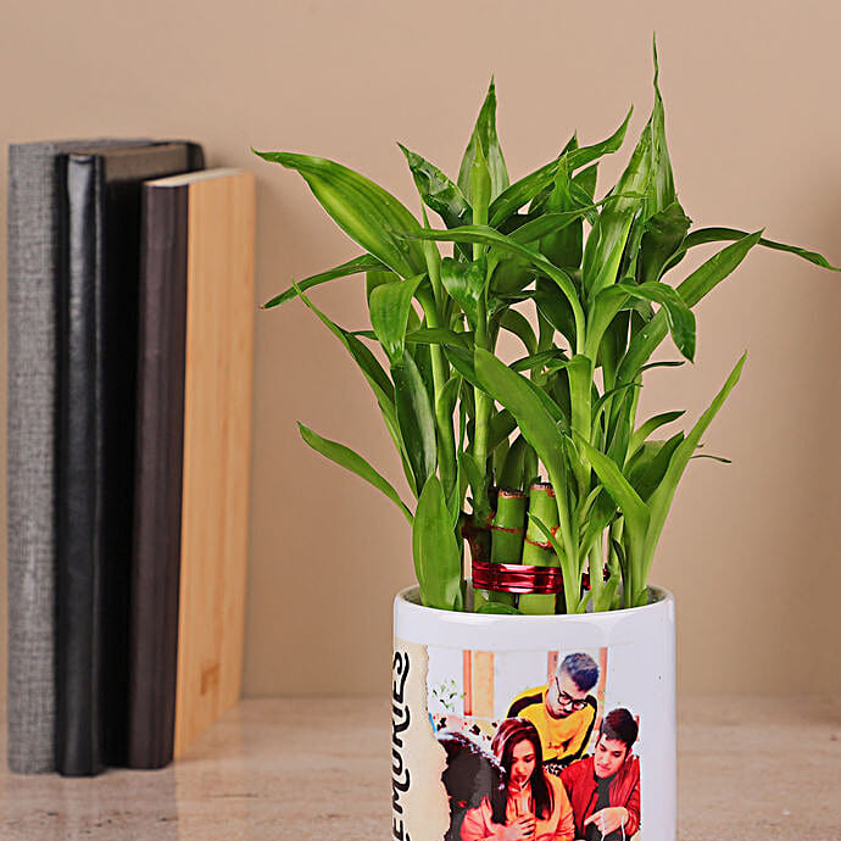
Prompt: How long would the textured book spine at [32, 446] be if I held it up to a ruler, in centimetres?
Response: 22.4 centimetres or so.

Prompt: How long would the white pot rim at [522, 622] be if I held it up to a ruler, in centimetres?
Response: 7.9 centimetres or so.

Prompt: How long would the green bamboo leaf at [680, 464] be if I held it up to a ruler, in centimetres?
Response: 7.1 centimetres or so.

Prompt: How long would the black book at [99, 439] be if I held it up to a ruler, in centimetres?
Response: 22.1 centimetres or so.

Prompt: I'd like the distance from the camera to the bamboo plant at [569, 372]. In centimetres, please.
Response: It's 62.0 centimetres away.

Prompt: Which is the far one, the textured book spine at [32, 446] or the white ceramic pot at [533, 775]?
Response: The textured book spine is further away.

